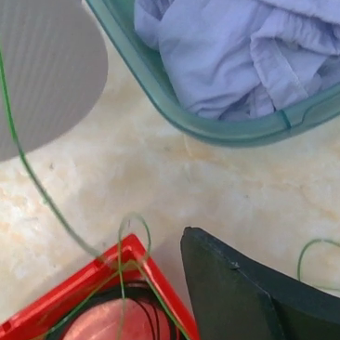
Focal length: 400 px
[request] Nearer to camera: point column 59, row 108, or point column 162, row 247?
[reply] Point column 59, row 108
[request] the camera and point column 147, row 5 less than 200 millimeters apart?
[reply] Nope
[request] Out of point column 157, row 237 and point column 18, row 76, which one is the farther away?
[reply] Point column 157, row 237
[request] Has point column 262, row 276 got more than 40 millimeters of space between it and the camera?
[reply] Yep
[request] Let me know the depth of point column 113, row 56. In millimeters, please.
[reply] 446 millimeters
